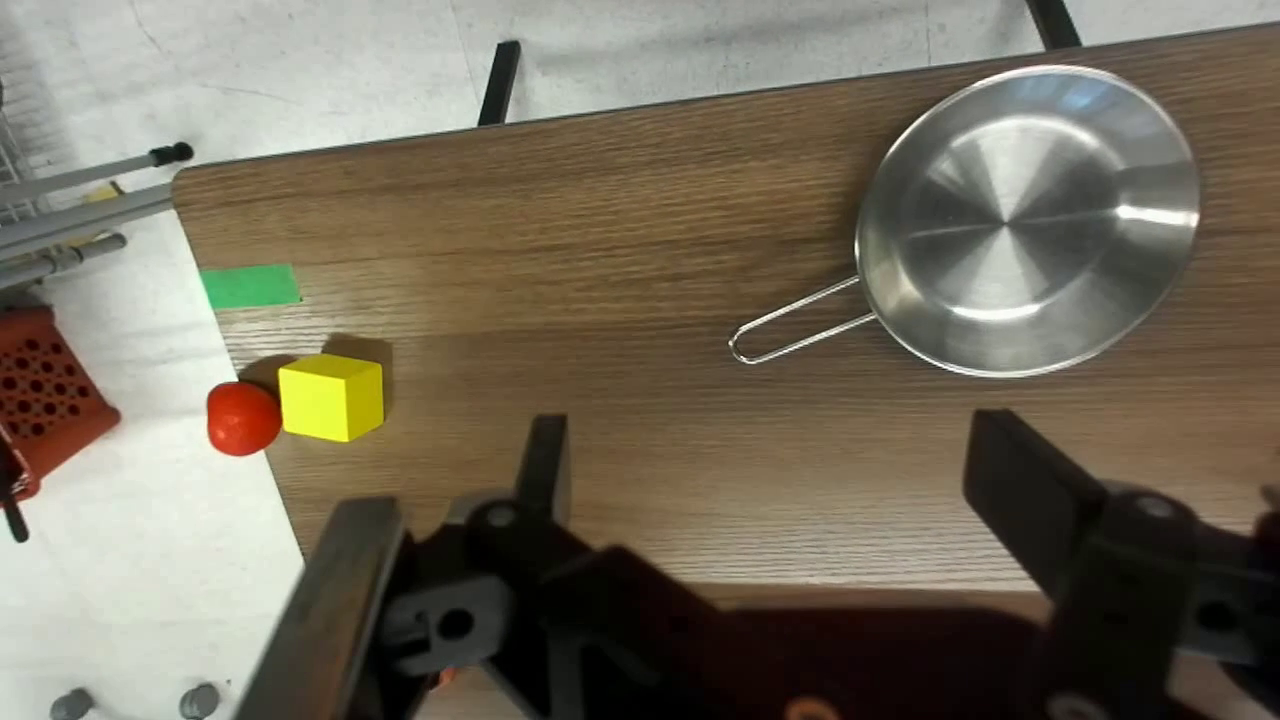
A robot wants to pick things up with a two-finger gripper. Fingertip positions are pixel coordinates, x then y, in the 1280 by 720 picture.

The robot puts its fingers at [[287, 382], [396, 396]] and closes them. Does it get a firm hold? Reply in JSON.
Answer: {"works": true}

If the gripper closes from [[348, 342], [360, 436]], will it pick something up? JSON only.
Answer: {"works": true}

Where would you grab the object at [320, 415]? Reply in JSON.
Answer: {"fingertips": [[353, 333], [361, 446]]}

